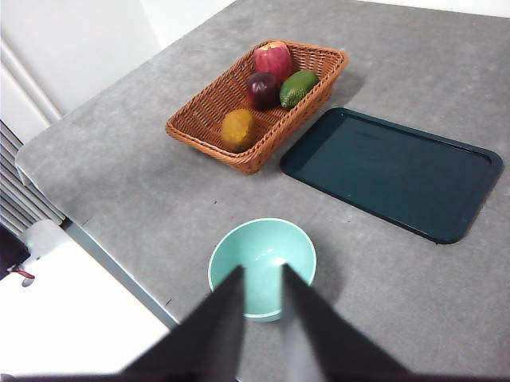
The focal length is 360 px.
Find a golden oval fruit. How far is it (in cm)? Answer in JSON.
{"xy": [239, 127], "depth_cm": 55.0}
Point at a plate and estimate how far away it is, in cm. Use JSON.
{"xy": [394, 171], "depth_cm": 49.6}
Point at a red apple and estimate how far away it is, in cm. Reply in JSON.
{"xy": [272, 57], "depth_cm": 62.2}
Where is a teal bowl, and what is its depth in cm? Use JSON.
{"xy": [263, 239], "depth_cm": 43.9}
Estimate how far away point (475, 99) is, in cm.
55.7
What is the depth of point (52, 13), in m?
1.21
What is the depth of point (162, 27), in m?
1.40
